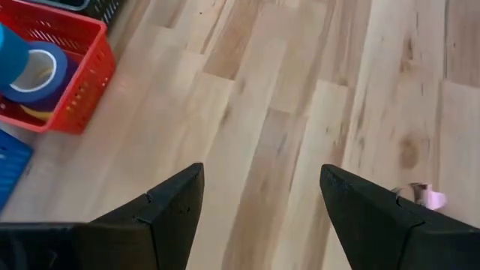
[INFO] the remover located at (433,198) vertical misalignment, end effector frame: 6.9 cm down.
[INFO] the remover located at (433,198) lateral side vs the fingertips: Right.
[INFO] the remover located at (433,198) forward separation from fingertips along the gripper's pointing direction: 8.7 cm.
